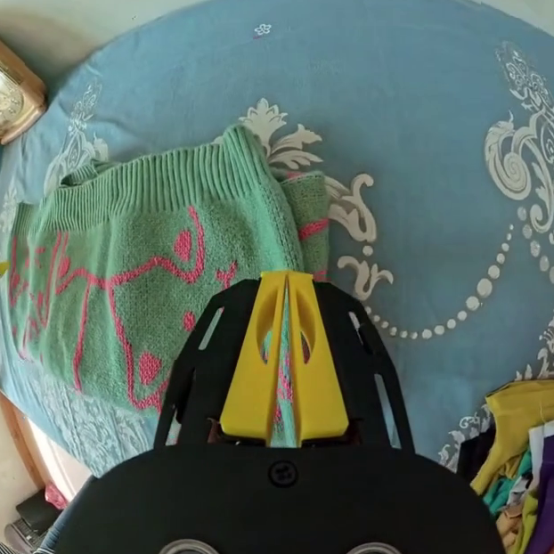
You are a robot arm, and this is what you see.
Question: If you measured from the camera, how much farther would point (x=131, y=214) be than point (x=456, y=349)?
Options: 78 millimetres | 45 millimetres
Answer: 45 millimetres

Question: How far off is point (x=453, y=343) from whoever took this picture?
Options: 268 millimetres | 142 millimetres | 506 millimetres
Answer: 268 millimetres

Question: Depth of point (x=297, y=116) from the viewer?
Options: 306 millimetres | 174 millimetres | 99 millimetres | 56 millimetres
Answer: 306 millimetres

Question: Distance of point (x=140, y=150) from camera < 200 millimetres?
Options: Yes | No
Answer: No

Question: Point (x=456, y=349) and point (x=140, y=150): distance?
Options: 1128 millimetres | 300 millimetres | 155 millimetres | 582 millimetres
Answer: 582 millimetres

Question: Estimate the distance that separates point (x=446, y=404) and point (x=297, y=116).
Options: 226 millimetres | 453 millimetres
Answer: 453 millimetres

Question: Estimate depth: point (x=446, y=404).
Options: 1066 millimetres | 535 millimetres | 269 millimetres | 135 millimetres
Answer: 269 millimetres

